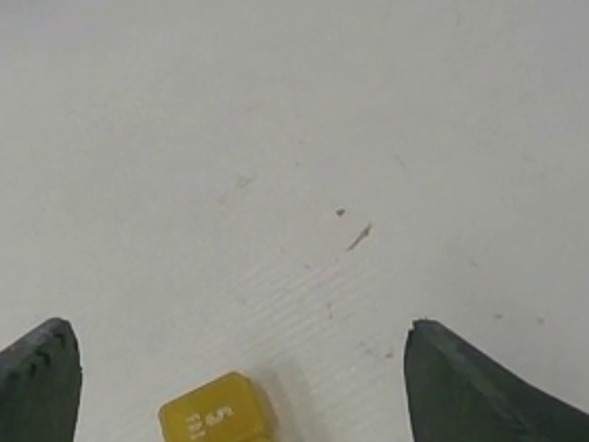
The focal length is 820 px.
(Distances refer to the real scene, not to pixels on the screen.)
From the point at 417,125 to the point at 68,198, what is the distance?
186mm

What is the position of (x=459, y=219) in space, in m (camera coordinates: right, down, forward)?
(0.072, 0.000, 0.366)

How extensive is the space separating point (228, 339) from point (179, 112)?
132 mm

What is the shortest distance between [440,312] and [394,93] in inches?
4.51

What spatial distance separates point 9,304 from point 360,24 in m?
0.231

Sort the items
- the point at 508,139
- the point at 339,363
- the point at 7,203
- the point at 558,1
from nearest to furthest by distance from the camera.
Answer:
the point at 339,363 → the point at 508,139 → the point at 558,1 → the point at 7,203

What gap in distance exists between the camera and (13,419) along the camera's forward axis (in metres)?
0.106

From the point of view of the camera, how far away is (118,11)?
0.480m

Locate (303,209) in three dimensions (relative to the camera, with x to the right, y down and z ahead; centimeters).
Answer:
(0.4, -0.5, 39.0)

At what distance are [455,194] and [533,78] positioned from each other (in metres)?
0.068

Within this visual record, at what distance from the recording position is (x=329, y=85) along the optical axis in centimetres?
41.6

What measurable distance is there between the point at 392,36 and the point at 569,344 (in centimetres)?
17.7

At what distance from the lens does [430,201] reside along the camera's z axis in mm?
374

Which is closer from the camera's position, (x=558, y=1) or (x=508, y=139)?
(x=508, y=139)

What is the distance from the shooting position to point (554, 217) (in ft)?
1.164

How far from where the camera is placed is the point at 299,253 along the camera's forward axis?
0.381m

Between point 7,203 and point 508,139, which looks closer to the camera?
point 508,139

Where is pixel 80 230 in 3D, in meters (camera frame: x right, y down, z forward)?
(-0.111, 0.005, 0.420)

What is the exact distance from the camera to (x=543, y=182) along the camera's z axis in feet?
1.190

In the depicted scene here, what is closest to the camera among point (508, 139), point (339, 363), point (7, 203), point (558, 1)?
point (339, 363)

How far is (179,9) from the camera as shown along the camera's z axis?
1.533ft

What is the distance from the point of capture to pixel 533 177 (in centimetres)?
36.5

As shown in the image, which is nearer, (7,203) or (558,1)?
(558,1)
